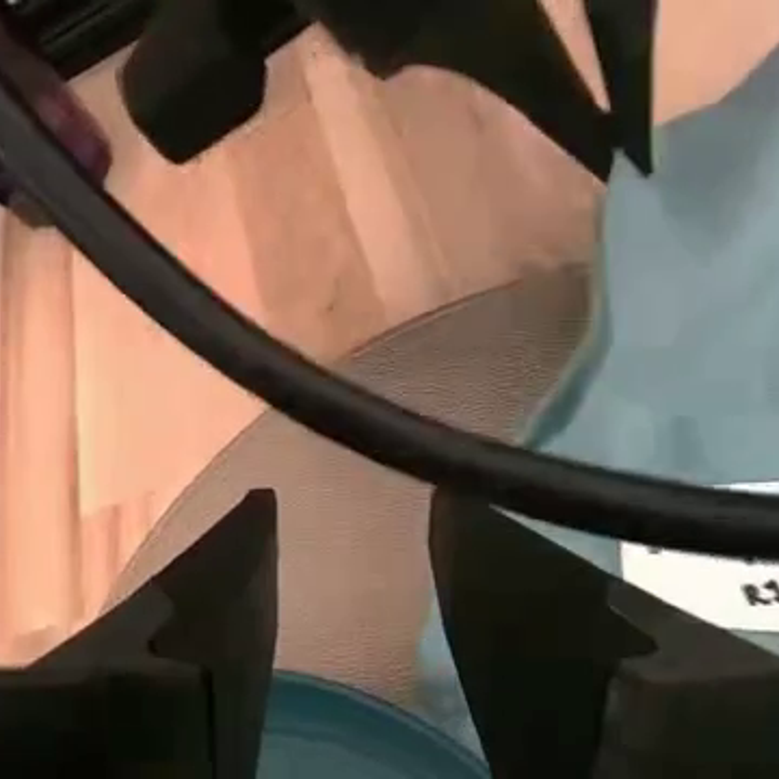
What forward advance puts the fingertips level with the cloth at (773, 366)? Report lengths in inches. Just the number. 2.9
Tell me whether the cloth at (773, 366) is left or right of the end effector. right
